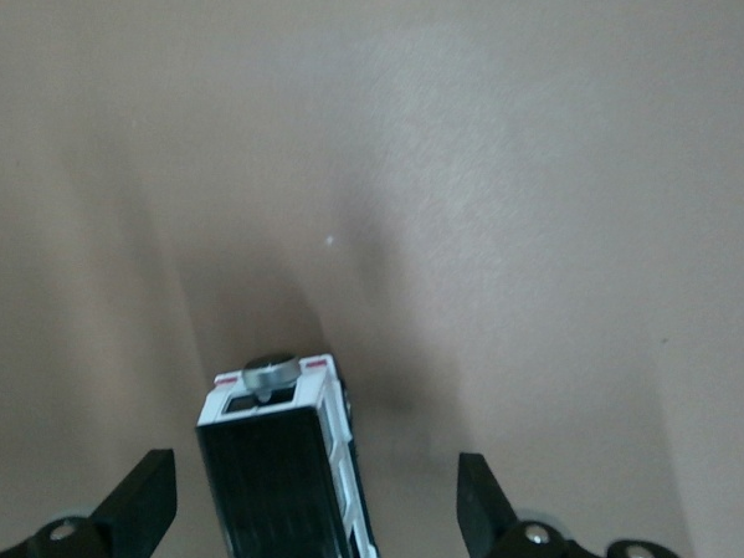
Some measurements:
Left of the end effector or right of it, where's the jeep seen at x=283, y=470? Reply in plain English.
Looks like left.
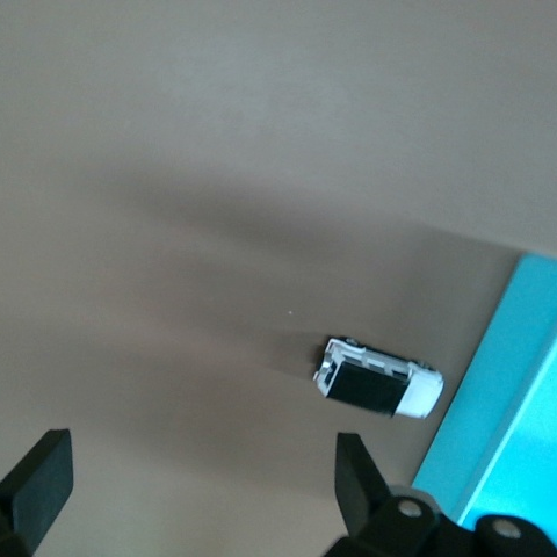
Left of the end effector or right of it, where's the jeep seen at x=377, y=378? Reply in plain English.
Looks like right.
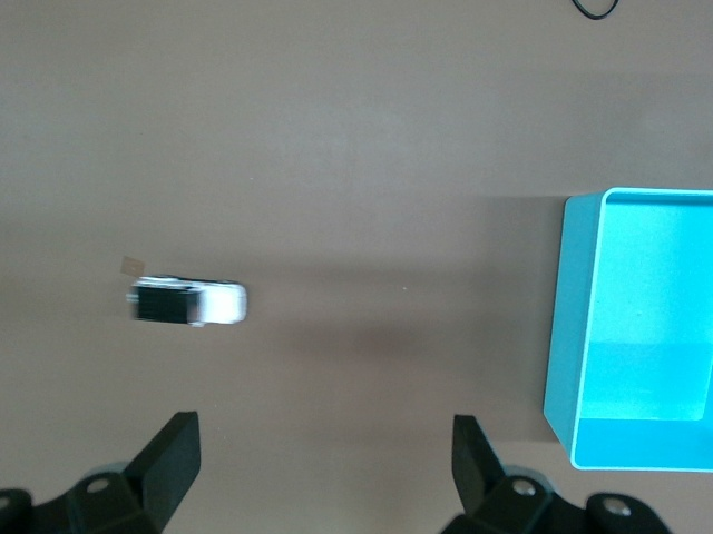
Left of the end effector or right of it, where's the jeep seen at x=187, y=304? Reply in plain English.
Looks like left.
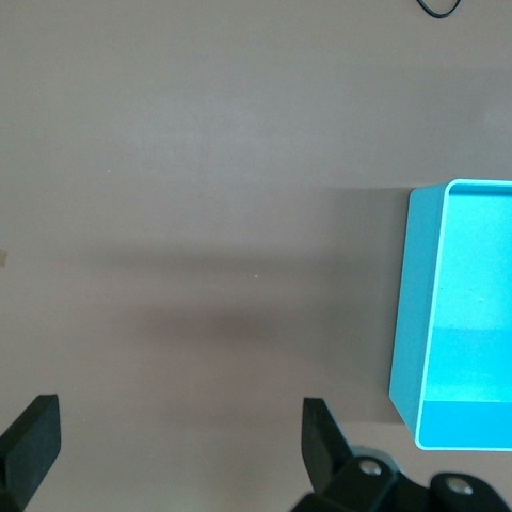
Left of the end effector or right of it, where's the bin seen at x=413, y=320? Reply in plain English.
Looks like right.
